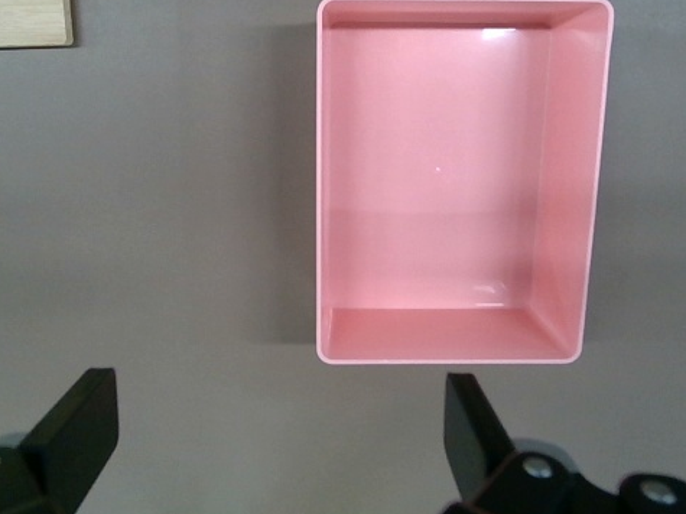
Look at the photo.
camera range to the pink bin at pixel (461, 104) (centimetres) ... 56.0
end effector aim correction toward the pink bin (centimetres; use signs: + is right and up) ... +15.3, +8.8
